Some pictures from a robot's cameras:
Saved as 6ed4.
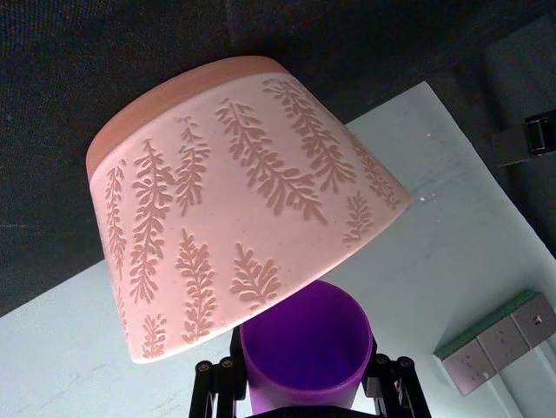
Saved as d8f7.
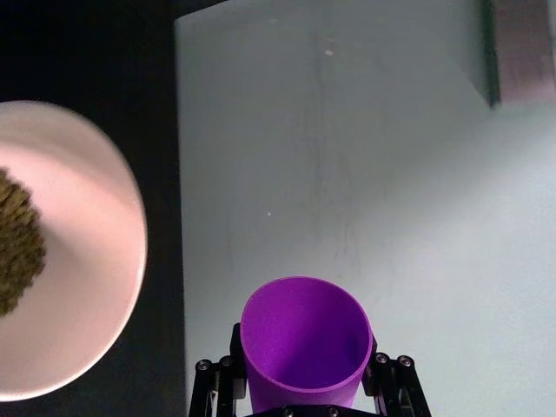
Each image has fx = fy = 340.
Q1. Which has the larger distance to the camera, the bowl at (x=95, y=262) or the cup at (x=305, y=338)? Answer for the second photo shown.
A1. the bowl

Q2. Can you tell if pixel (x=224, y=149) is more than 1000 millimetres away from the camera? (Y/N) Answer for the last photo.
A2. N

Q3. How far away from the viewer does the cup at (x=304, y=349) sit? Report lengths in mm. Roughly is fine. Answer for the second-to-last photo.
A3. around 164 millimetres

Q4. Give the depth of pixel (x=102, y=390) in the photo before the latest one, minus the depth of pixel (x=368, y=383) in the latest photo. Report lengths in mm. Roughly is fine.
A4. 538 millimetres

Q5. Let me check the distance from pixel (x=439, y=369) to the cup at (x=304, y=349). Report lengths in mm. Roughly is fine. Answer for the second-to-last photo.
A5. around 713 millimetres

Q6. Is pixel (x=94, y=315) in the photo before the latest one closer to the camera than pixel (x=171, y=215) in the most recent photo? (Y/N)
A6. N

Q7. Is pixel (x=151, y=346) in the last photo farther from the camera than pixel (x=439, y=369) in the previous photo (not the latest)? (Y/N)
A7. N

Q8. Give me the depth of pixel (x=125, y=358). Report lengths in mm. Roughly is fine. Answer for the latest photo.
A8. around 330 millimetres

